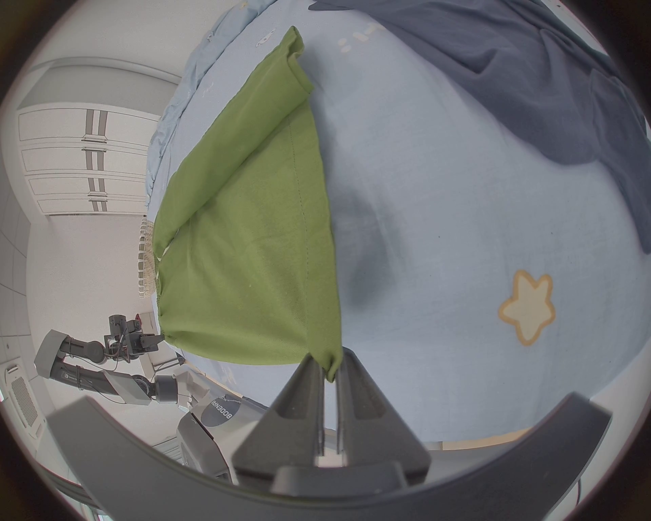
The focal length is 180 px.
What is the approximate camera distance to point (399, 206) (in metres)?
0.089

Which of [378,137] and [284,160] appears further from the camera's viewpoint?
[284,160]

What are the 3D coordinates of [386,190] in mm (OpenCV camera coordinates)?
(35, -40, 92)

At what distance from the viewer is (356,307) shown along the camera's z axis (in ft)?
0.351

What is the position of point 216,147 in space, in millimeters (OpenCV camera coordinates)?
(-92, -96, 119)

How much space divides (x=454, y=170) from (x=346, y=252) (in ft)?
0.254

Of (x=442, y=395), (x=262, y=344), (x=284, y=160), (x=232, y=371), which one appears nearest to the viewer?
(x=442, y=395)

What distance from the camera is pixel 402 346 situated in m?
0.093

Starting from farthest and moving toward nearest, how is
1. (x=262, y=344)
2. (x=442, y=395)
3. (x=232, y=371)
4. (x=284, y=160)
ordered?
(x=232, y=371) → (x=262, y=344) → (x=284, y=160) → (x=442, y=395)

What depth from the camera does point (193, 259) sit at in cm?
20.1

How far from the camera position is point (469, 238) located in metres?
0.071

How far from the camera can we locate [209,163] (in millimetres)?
130

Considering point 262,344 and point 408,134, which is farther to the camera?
point 262,344

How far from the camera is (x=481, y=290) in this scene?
6.9 centimetres

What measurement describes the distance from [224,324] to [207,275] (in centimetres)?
6.3

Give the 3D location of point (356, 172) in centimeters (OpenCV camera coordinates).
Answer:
(2.0, -5.5, 10.1)

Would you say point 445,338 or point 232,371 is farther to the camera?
point 232,371

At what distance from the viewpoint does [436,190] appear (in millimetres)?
78

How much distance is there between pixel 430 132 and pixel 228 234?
0.598 feet

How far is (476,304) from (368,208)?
7.9 cm

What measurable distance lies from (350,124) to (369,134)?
19 millimetres

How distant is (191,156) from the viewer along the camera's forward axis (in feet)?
0.433

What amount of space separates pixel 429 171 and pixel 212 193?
0.202 m
